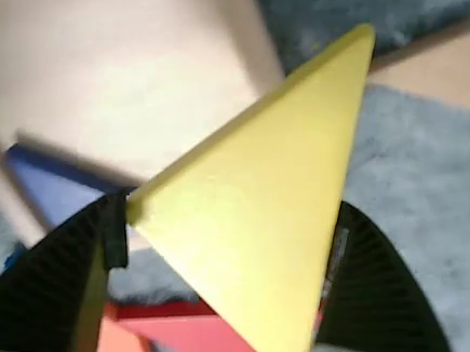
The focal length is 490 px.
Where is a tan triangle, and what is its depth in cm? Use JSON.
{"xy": [451, 69], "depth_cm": 14.0}
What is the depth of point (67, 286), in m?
0.090
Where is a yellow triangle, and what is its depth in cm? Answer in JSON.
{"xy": [262, 184], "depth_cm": 11.0}
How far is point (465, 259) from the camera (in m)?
0.185
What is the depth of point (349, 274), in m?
0.096
